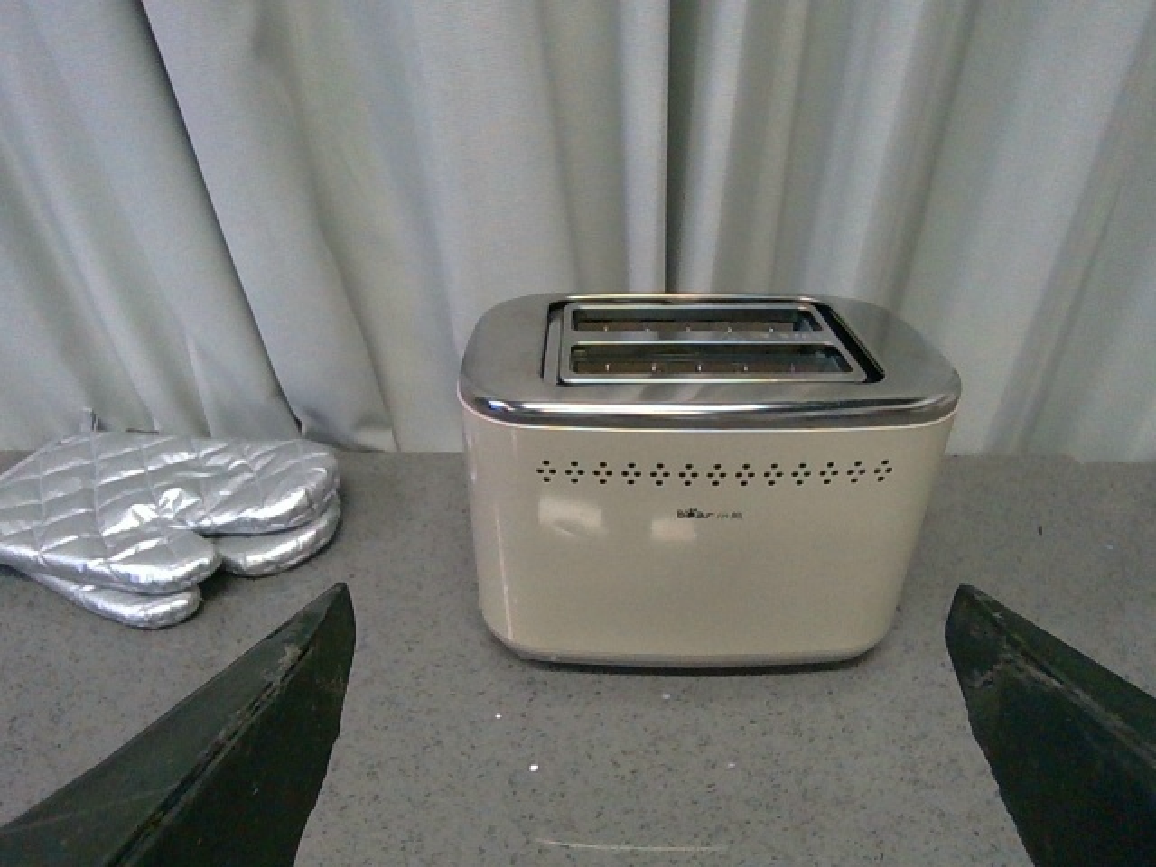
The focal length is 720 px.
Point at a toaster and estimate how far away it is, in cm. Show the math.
Location: (699, 468)
Edges: (468, 480), (932, 480)
Span in pixels = 932 − 468 = 464 px
Real span ≈ 23.0 cm
Distance from the camera = focal length × real span ÷ span in pixels = 720 × 23.0 ÷ 464 = 35.7 cm
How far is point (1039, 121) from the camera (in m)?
0.498
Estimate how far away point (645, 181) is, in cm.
51.7
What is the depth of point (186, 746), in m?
0.068
